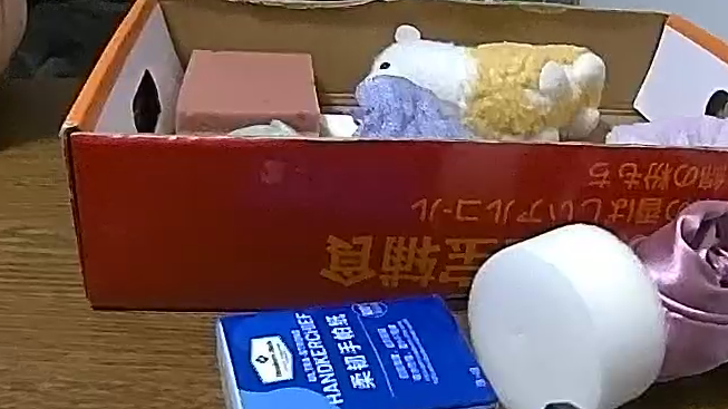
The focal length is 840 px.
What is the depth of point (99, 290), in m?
0.301
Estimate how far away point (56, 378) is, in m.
0.269
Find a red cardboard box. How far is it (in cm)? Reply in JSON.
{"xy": [188, 223], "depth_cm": 28.7}
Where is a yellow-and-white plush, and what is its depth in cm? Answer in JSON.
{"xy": [516, 93], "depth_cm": 40.5}
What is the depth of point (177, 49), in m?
0.489
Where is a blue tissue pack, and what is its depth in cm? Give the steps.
Position in the image: (368, 385)
Edges: (225, 405), (477, 363)
Apparent span = √((477 − 225)² + (405 − 363)²) = 255 px
Real span ≈ 7.4 cm
Depth = focal length × real span / apparent span = 840 × 7.4 / 255 = 24.4 cm
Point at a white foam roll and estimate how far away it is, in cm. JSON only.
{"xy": [565, 309], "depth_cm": 22.4}
